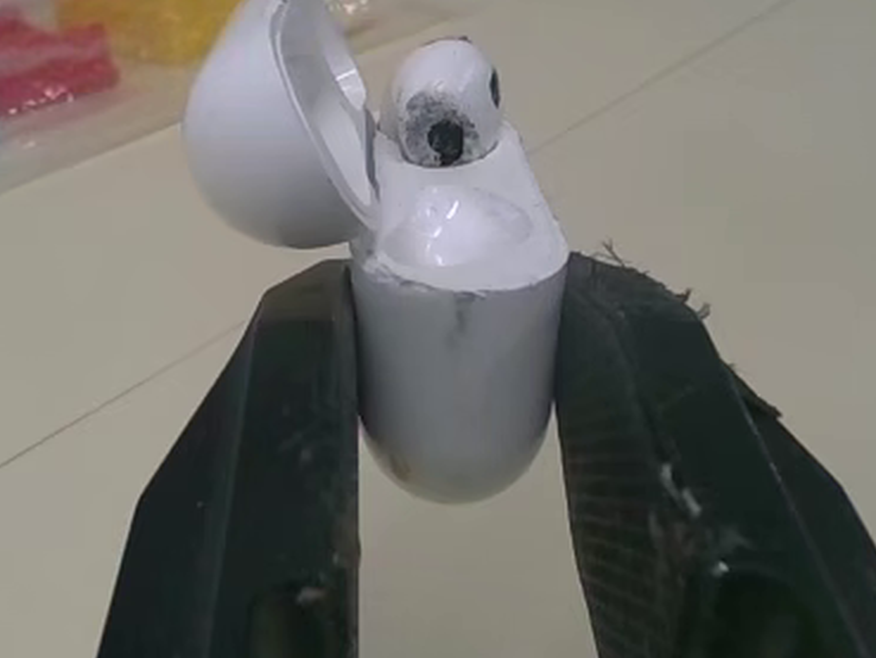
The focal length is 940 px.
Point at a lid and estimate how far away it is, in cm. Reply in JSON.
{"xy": [274, 122], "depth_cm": 7.9}
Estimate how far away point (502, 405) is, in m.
0.083
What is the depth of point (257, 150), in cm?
8.0
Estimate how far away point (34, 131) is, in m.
0.428
